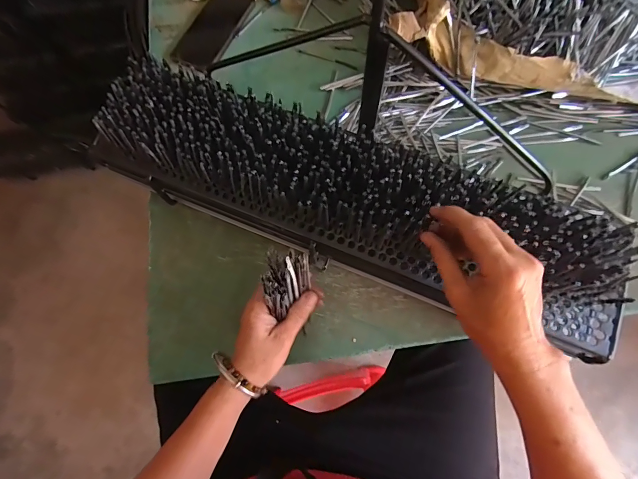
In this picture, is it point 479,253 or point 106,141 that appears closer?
point 479,253

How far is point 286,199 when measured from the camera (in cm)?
35.5

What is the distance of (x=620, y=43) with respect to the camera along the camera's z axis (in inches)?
18.34

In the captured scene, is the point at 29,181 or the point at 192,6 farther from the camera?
the point at 29,181

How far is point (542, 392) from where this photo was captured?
252 millimetres

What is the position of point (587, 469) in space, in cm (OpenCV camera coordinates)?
(18.2, 15.6, 23.9)

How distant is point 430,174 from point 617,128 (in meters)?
0.35

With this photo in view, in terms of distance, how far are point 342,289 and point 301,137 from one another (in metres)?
0.19

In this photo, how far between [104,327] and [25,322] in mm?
250

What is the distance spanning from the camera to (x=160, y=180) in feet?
1.37

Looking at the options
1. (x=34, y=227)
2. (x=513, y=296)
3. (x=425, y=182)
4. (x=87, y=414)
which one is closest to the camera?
(x=513, y=296)

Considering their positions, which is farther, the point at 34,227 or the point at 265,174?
the point at 34,227

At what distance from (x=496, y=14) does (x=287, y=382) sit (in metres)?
0.94

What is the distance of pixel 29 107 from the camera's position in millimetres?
1143

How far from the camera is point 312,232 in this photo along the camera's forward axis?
0.38 metres

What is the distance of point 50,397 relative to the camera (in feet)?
3.23

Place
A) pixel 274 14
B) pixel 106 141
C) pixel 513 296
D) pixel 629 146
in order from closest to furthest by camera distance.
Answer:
pixel 513 296 → pixel 106 141 → pixel 629 146 → pixel 274 14

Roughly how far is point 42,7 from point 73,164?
486 millimetres

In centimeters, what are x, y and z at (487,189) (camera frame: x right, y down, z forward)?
(16.6, -4.9, 34.4)

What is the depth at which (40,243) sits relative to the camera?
1.14m

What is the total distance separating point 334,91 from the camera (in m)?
0.54

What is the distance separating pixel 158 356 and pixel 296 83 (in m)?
0.45

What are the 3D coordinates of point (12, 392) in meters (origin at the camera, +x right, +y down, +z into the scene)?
(-0.962, 0.480, 1.071)
